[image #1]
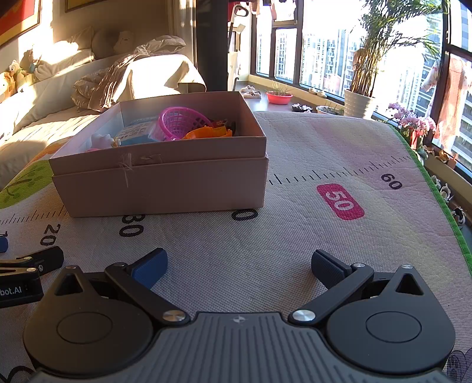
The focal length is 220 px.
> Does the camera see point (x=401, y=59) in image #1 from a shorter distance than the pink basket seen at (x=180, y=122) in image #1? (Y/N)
N
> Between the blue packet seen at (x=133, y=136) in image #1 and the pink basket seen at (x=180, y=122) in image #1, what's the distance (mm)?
roughly 62 millimeters
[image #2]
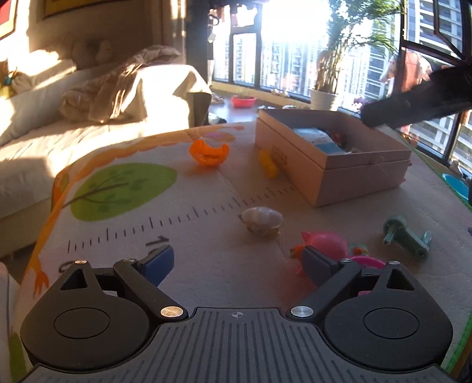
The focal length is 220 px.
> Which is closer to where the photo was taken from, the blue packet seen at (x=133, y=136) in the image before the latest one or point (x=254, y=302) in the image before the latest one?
Point (x=254, y=302) in the image before the latest one is nearer.
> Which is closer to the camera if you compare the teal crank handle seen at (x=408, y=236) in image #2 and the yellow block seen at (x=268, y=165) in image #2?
Looks like the teal crank handle.
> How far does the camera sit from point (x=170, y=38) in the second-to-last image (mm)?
Roughly 850 millimeters.
